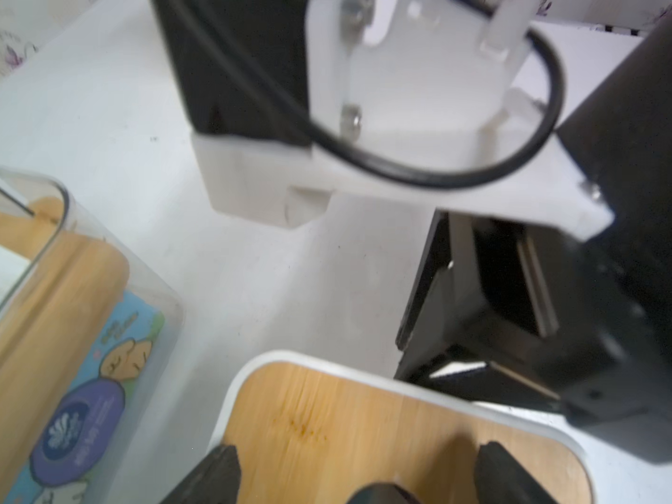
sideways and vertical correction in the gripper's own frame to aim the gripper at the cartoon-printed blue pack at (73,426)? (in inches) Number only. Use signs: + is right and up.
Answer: (-5.6, -1.8)
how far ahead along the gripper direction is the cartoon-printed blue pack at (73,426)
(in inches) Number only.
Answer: 1.9
